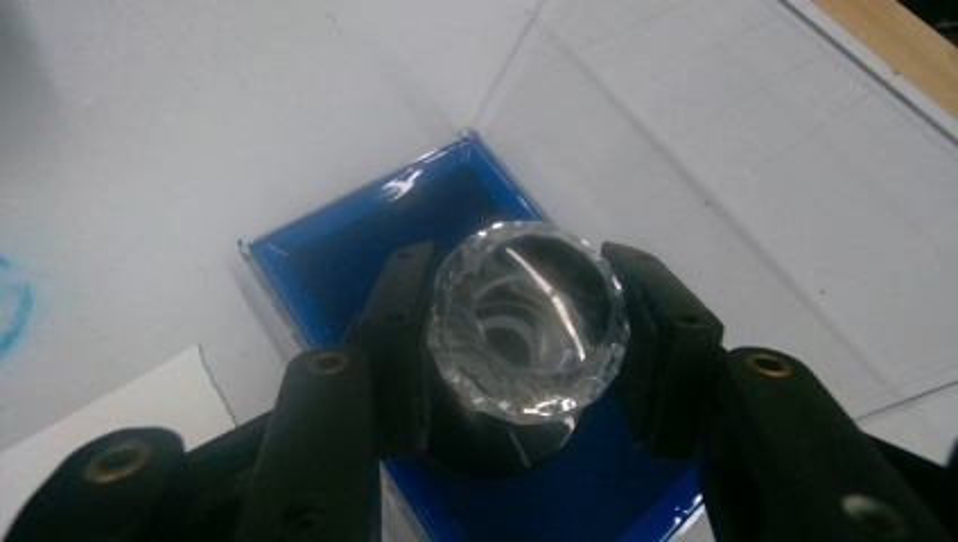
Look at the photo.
- Jaw opening for the faceted crystal knob?
- 0.035m
